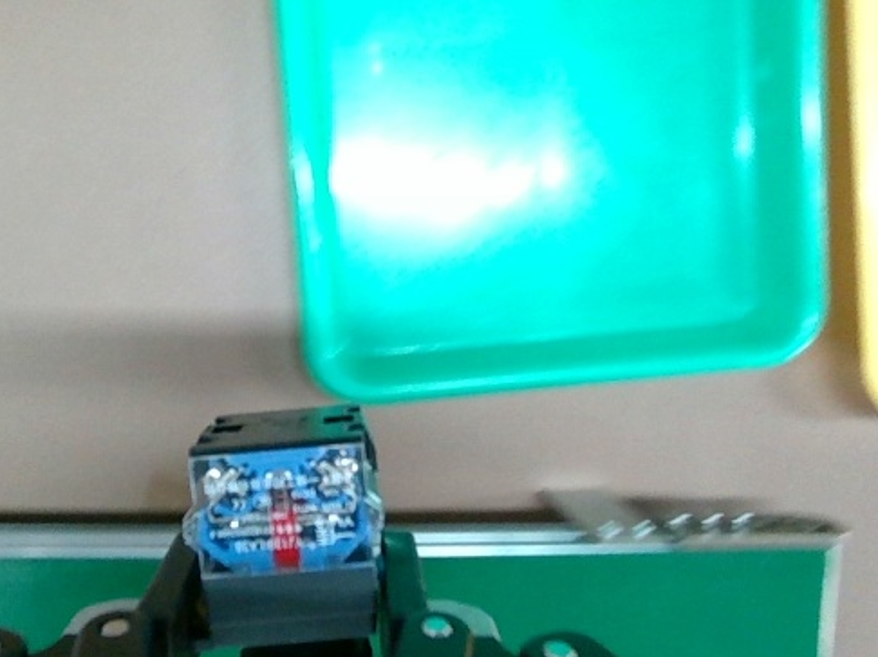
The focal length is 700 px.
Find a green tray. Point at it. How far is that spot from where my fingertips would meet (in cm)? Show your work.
Where the fingertips would meet: pixel (298, 574), depth ≈ 16.4 cm
Green tray: pixel (553, 91), depth ≈ 34.5 cm
Ahead = object depth - fingertip depth = 34.5 - 16.4 = 18.1 cm
Right of the fingertips ≈ 11.5 cm
Down from the fingertips ≈ -17.3 cm
Total distance = √(ahead² + right² + down²) = √(18.1² + 11.5² + (-17.3)²) = 27.6 cm
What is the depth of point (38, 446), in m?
0.35
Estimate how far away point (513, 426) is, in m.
0.36
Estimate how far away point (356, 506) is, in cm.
13.8
